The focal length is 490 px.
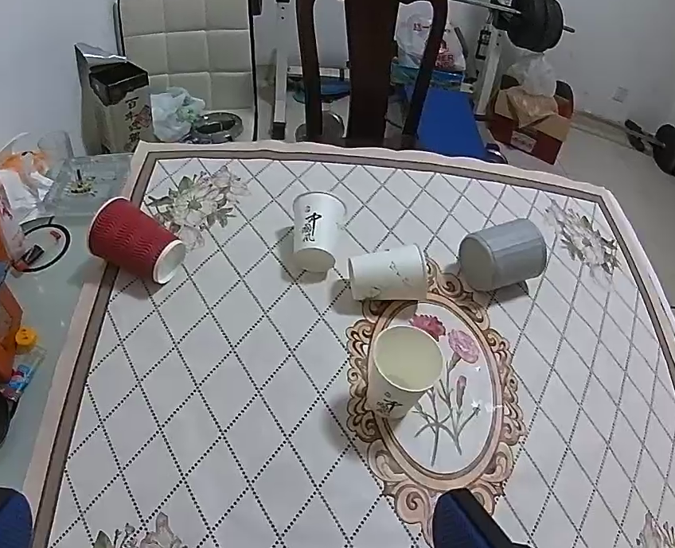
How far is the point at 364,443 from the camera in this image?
49.8cm

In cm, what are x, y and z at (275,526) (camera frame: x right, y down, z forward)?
(-5.2, 24.4, 42.6)

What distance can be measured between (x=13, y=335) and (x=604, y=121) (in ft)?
10.900

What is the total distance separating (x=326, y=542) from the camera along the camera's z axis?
422mm

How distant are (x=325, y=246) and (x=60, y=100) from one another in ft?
2.689

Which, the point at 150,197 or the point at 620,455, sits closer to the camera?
the point at 620,455

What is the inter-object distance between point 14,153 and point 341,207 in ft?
1.809

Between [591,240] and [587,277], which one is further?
[591,240]

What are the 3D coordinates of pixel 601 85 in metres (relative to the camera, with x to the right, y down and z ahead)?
(1.697, -1.206, 2.570)

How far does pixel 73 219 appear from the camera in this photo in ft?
2.222

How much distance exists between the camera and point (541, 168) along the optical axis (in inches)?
89.75

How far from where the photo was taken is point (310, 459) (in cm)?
47.9

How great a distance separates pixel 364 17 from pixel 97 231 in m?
1.028

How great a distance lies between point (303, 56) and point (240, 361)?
40.76 inches

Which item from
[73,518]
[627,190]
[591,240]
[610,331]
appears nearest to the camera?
[73,518]

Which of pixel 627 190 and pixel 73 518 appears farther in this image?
pixel 627 190

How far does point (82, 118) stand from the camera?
3.635 feet

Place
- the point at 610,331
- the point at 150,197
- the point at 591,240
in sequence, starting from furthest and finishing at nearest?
1. the point at 591,240
2. the point at 150,197
3. the point at 610,331

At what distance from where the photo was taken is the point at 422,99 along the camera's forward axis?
1.437m

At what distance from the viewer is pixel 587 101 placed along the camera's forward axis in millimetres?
2666

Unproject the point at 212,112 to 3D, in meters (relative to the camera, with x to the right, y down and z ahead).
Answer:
(-0.365, -0.514, 1.434)

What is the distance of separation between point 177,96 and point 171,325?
993 millimetres

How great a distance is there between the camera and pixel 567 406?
56.2 cm
